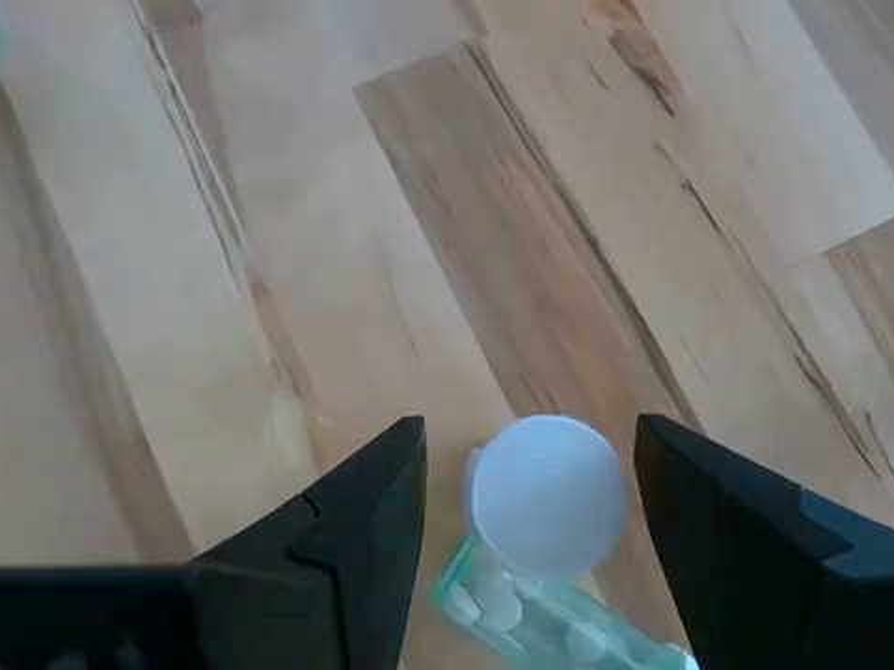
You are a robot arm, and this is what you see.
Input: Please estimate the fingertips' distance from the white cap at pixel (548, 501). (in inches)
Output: 0.4
